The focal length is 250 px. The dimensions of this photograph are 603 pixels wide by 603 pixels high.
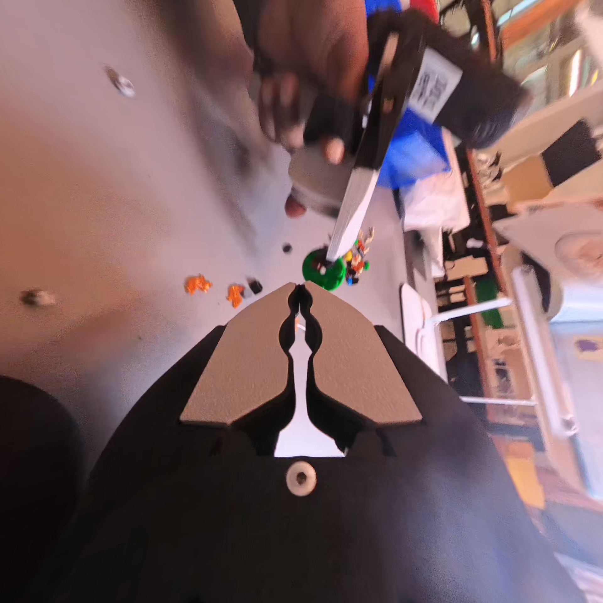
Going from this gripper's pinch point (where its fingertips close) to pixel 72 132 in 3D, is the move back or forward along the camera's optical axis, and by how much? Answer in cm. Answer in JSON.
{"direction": "back", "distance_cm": 2.6}

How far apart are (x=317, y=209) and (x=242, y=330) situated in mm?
127

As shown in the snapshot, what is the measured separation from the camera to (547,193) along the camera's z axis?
5.220ft

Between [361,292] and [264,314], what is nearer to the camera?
[264,314]

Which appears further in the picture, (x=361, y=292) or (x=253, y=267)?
(x=361, y=292)

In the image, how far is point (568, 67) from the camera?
3.844 m

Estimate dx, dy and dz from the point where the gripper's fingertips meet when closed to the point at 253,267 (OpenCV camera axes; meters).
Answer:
(-0.036, -0.017, 0.045)

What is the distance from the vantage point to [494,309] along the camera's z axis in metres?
1.653

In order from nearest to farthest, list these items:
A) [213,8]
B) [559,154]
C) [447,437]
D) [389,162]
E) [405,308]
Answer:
[447,437], [213,8], [389,162], [405,308], [559,154]

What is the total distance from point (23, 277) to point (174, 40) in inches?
7.29

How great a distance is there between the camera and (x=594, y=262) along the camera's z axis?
0.289 meters

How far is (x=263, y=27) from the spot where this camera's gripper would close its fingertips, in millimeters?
174

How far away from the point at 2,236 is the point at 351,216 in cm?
15.7

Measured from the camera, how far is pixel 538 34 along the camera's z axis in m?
3.940

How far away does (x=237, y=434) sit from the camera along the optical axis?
0.199ft

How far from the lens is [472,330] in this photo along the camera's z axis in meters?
1.603

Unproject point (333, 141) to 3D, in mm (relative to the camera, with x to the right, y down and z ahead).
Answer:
(18, -91, 145)

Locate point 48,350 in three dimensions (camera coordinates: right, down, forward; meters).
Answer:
(-0.100, 0.019, 0.100)

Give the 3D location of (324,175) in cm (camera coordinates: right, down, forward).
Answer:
(1.4, -7.9, 15.9)

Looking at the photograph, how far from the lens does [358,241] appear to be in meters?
0.331

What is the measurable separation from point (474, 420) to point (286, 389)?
0.049 m

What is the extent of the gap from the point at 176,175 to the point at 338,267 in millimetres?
117

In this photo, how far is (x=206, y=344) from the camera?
0.087 meters

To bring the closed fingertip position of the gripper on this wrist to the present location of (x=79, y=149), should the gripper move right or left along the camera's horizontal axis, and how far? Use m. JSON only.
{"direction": "left", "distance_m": 0.105}

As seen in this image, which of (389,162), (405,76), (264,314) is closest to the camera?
(264,314)

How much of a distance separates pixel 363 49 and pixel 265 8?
0.227 ft

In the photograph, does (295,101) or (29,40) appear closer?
(29,40)
